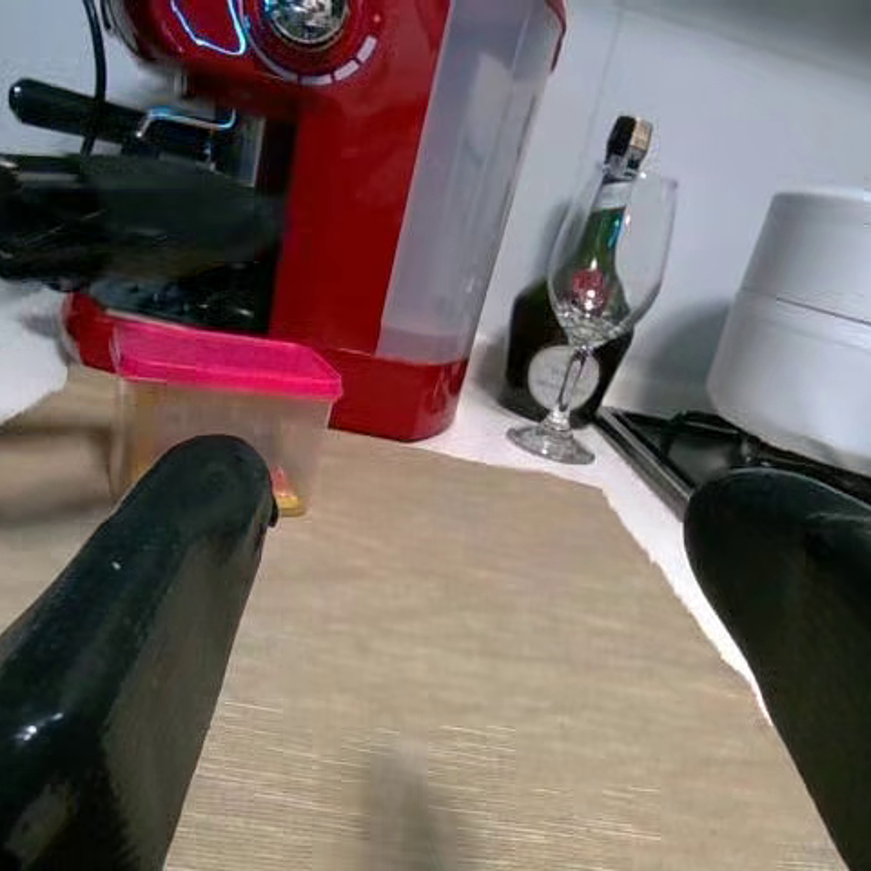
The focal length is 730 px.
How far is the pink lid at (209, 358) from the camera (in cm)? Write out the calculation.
Real size: about 9.2 cm
Opposite edges: (113, 347), (337, 373)
Apparent size = sqrt((337 - 113)^2 + (373 - 347)^2) = 226 px
Depth = focal length * real size / apparent size = 730 * 9.2 / 226 = 29.7 cm
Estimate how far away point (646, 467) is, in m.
0.55
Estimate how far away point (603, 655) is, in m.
0.28
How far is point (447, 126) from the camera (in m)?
0.42
